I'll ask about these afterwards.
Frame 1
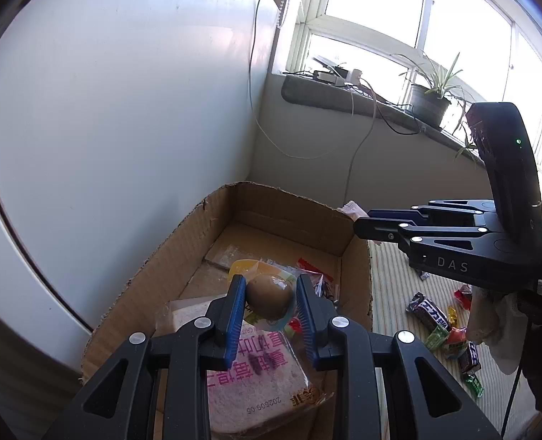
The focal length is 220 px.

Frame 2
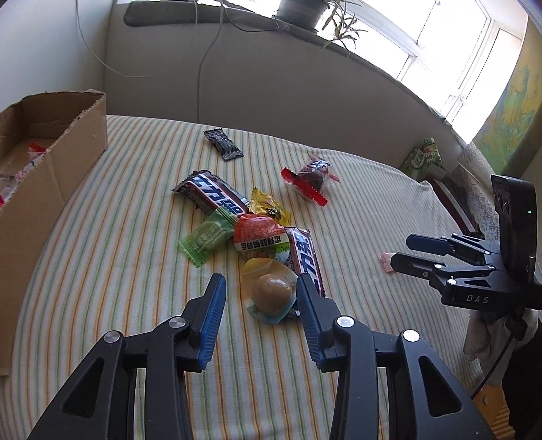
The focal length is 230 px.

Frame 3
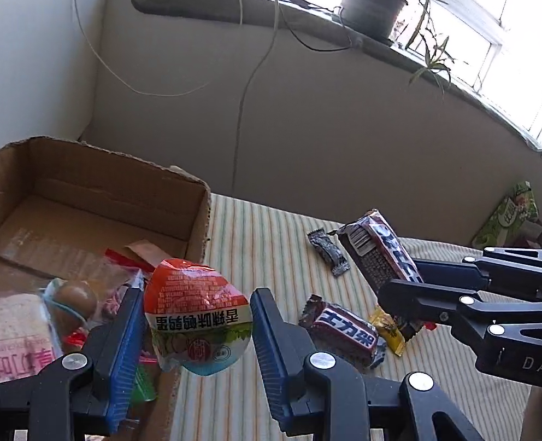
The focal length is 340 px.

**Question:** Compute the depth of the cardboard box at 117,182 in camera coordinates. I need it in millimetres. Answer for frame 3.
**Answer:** Roughly 247 mm.

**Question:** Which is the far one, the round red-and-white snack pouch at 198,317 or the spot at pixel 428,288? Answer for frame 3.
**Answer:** The spot at pixel 428,288 is deeper.

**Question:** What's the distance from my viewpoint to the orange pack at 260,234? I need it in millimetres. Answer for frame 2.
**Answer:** Around 160 mm.

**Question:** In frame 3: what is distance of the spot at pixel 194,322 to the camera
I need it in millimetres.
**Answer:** Depth: 109 mm.

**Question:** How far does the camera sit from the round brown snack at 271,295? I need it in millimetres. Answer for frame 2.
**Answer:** Looks like 136 mm.

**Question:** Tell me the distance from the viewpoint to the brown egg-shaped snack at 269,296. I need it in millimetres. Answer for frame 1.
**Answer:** 107 mm from the camera.

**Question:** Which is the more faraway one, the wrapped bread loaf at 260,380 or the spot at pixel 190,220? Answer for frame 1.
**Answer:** The farther one is the spot at pixel 190,220.

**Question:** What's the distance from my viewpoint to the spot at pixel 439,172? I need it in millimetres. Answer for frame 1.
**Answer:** Approximately 551 mm.

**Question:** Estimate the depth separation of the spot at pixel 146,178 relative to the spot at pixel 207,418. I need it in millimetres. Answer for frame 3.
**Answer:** 66 mm behind.

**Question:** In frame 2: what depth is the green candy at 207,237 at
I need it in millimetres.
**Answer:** About 160 mm from the camera.

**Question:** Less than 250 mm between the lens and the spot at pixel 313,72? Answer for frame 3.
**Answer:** no

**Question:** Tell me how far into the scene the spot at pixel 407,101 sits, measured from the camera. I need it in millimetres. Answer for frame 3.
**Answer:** Estimated at 669 mm.

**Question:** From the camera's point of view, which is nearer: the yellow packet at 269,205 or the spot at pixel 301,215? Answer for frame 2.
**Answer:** It's the yellow packet at 269,205.

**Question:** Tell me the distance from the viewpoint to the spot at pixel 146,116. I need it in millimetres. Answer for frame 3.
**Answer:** Estimated at 613 mm.

